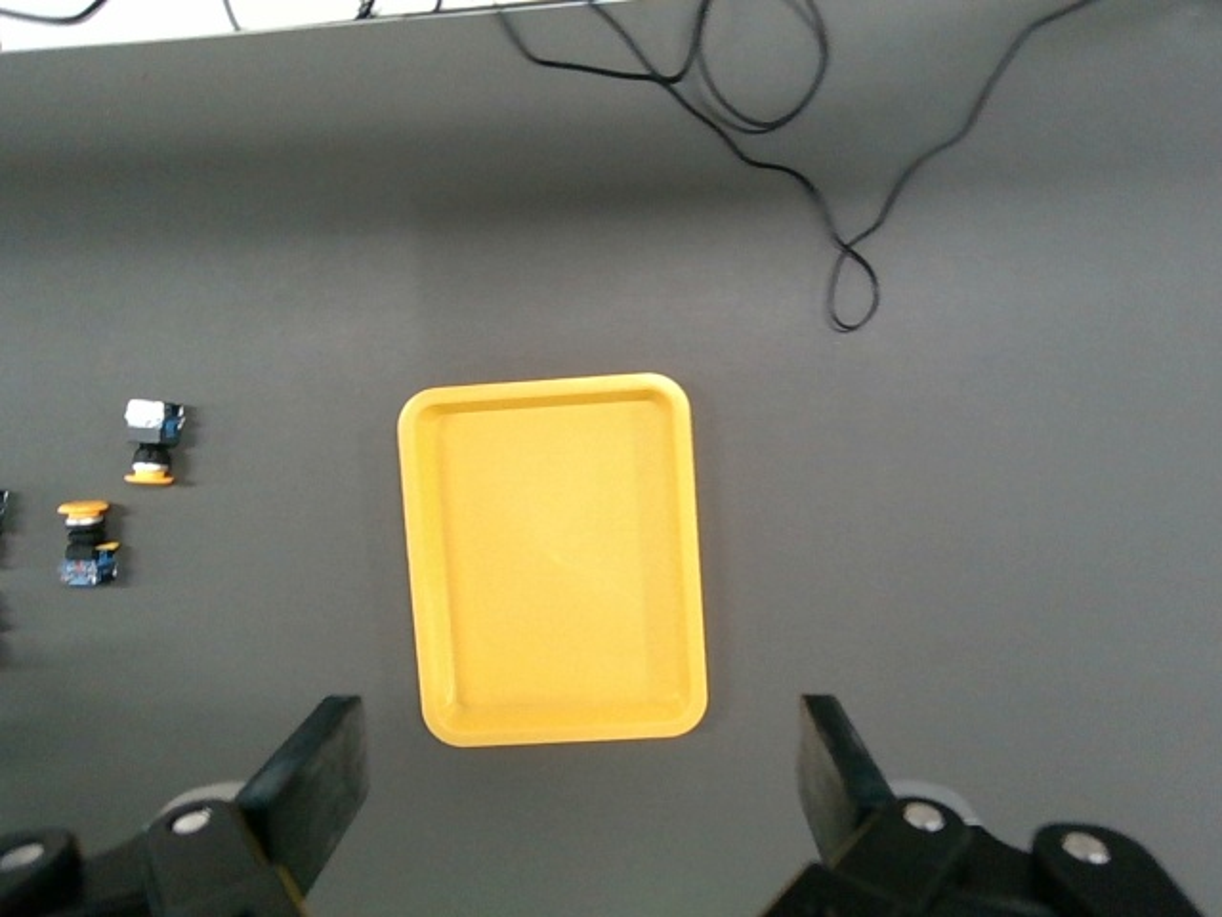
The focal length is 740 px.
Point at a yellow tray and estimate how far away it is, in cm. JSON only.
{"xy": [548, 491], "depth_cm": 69.9}
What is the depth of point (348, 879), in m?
0.73
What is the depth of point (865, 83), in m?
0.67
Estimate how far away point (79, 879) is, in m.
0.10
